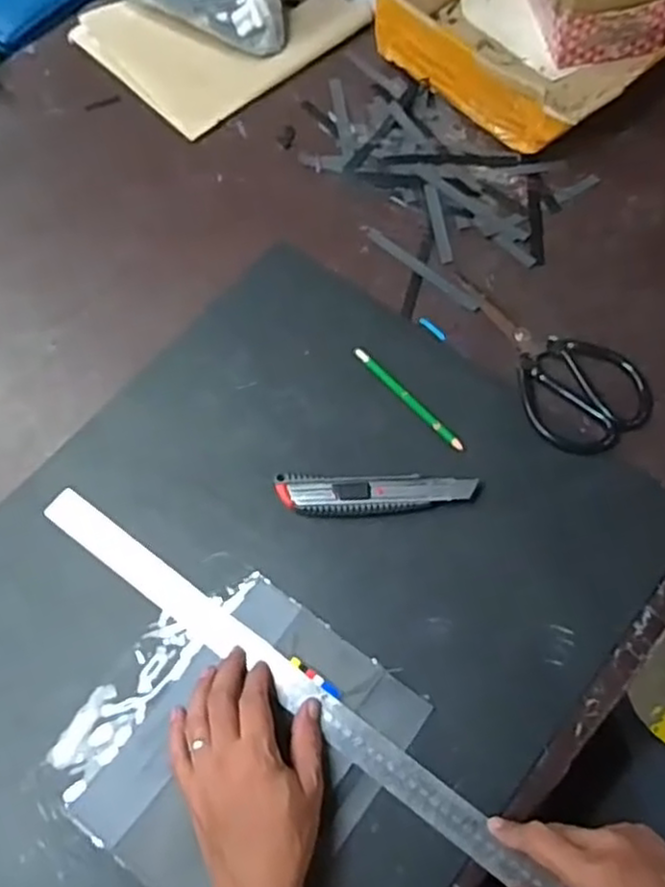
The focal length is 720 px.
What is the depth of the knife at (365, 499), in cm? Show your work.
Edge pixels: (277, 496), (477, 495)
Physical span across the line of sight ≈ 16.7 cm
Apparent span = sqrt((477 - 277)^2 + (496 - 495)^2) = 200 px
Depth = focal length * physical span / apparent span = 720 * 16.7 / 200 = 60.1 cm
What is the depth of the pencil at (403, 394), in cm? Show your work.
Edge pixels: (355, 349), (464, 451)
Physical span across the line of sight ≈ 13.3 cm
Apparent span = sqrt((464 - 355)^2 + (451 - 349)^2) = 149 px
Depth = focal length * physical span / apparent span = 720 * 13.3 / 149 = 64.3 cm
